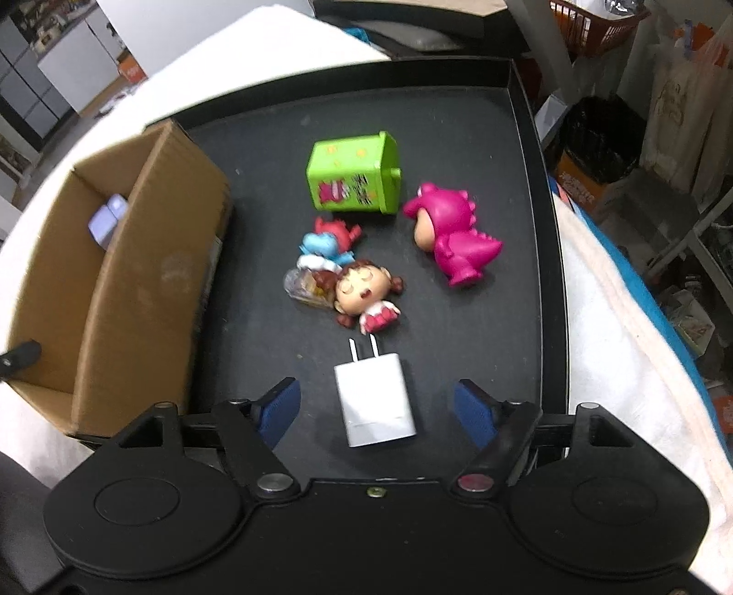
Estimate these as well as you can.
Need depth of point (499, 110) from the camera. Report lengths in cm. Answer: 24.8 centimetres
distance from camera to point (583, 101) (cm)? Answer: 45.2 centimetres
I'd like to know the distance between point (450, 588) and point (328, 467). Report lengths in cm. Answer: 17.2 centimetres
